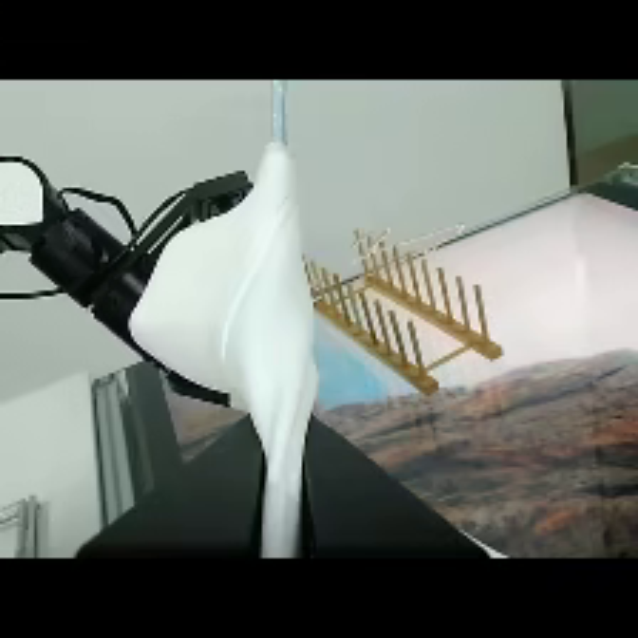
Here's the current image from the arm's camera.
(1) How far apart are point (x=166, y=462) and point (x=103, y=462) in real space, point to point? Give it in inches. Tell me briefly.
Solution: The direct distance between point (x=166, y=462) and point (x=103, y=462) works out to 4.4 inches.
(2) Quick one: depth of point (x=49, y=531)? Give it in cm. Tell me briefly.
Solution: The estimated depth of point (x=49, y=531) from the camera is 85.9 centimeters.
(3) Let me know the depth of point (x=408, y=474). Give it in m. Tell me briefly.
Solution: The z-distance from the camera to point (x=408, y=474) is 0.778 meters.
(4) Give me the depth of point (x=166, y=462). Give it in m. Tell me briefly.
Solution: Point (x=166, y=462) sits 0.915 meters from the camera.
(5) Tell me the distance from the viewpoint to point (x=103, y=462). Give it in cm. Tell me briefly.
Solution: Point (x=103, y=462) appears at a camera distance of 96.3 centimeters.
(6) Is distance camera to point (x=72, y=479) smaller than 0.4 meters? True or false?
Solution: False
